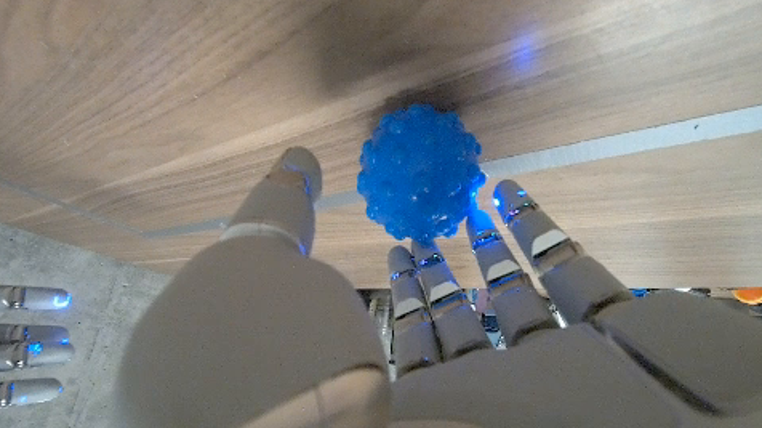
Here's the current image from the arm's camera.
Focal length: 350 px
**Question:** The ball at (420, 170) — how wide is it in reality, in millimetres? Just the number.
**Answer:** 62

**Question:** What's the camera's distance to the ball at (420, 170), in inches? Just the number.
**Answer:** 6.5

